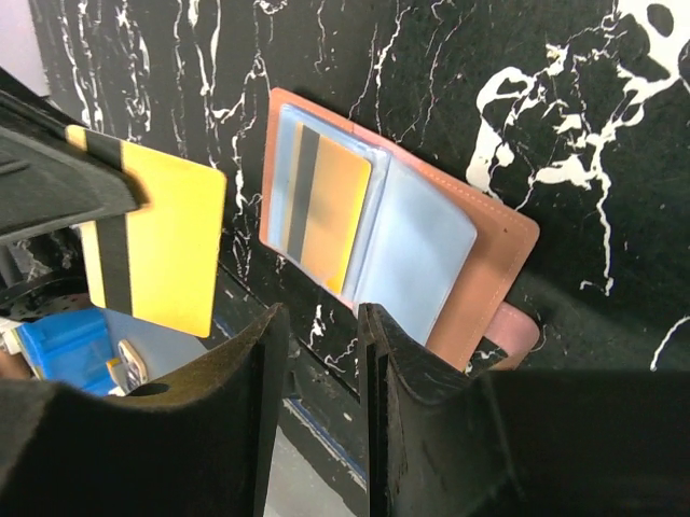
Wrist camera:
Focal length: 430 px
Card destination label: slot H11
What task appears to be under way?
Putting cards into a card holder

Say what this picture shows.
A gripper holds a yellow card with a dark stripe near an open tan card holder lying on a black surface with white veins.

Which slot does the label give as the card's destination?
The label says the card goes to slot H11.

How far off is the held card located at (163, 253) from the spot at (412, 18)? No need to be exact.
about 14 centimeters

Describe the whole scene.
An open tan card holder with clear sleeves lies on a glossy black, white-veined surface, with a yellow, dark-striped card in one sleeve. A dark gripper on the left holds a similar card, and black jaws fill the bottom of the view. Something bright blue is visible at the lower left.

